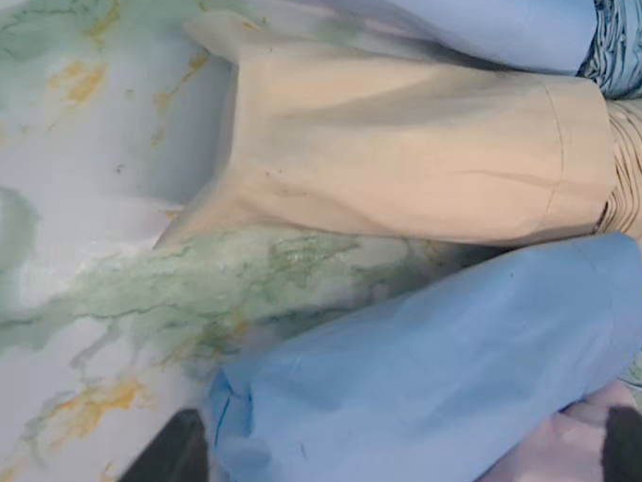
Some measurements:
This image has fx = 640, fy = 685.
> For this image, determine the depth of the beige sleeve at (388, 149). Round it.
0.21 meters
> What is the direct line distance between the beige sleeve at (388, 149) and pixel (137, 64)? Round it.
0.09 meters
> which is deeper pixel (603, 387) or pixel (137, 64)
Pixel (603, 387)
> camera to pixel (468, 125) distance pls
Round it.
0.22 meters
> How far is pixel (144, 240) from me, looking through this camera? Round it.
0.22 meters
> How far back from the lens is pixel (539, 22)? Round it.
0.24 meters
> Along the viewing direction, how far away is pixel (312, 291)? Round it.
0.24 meters
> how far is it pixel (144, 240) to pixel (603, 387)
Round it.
0.19 meters
